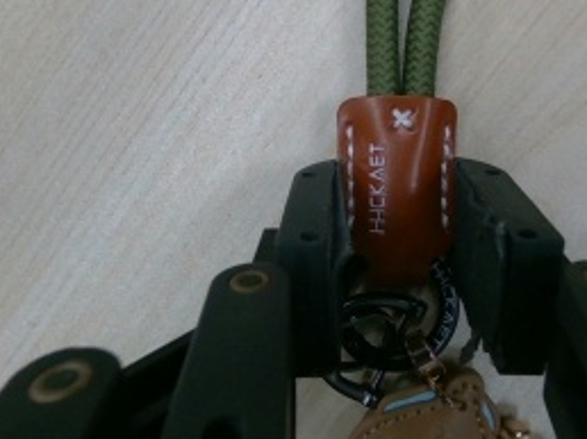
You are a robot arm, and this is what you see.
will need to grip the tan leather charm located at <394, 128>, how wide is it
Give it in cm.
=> about 1.9 centimeters
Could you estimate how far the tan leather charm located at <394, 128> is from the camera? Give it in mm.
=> about 85 millimeters
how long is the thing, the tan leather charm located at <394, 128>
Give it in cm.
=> about 3.4 centimeters
